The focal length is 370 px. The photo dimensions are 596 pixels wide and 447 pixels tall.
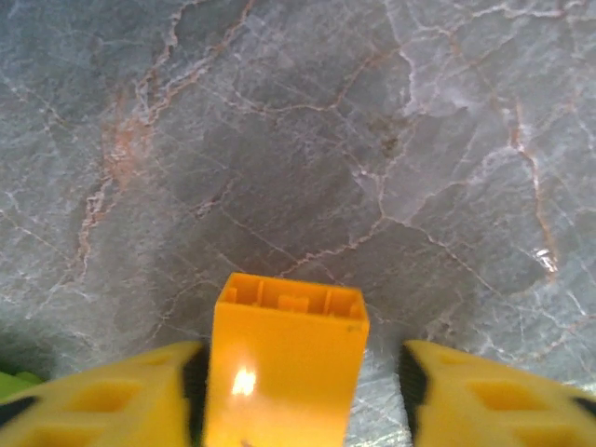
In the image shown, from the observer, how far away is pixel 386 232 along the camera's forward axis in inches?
3.29

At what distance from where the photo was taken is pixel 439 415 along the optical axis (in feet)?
0.242

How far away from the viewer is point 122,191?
0.271 feet

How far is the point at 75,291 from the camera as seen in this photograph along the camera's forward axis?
9.0 centimetres

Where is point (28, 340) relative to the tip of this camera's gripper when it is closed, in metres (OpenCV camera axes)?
(-0.072, -0.004, 0.001)

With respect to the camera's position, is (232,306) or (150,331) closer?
(232,306)

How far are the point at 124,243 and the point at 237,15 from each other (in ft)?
0.186

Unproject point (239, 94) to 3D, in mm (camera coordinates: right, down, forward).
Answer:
(-13, -26, 76)

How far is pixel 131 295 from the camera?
90 millimetres

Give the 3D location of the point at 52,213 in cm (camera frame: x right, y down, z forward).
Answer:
(-5.8, -0.2, 8.4)

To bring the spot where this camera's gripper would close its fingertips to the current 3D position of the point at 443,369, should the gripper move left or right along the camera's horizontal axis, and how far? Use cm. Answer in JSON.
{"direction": "right", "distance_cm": 2.9}

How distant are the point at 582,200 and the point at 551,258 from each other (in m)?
0.014

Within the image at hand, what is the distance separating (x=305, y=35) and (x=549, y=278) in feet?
0.257

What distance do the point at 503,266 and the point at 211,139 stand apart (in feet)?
0.240

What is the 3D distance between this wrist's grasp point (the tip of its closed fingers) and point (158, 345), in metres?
0.037

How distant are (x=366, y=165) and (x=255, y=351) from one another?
1.77 inches

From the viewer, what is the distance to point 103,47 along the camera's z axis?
0.074 m

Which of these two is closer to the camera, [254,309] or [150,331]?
[254,309]

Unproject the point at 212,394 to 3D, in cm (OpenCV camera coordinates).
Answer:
(-1.8, 3.6, 7.5)

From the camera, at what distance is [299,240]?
0.278 ft

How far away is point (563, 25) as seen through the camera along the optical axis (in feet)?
0.233

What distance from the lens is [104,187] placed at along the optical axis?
8.2 centimetres

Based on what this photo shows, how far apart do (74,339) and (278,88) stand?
82 millimetres
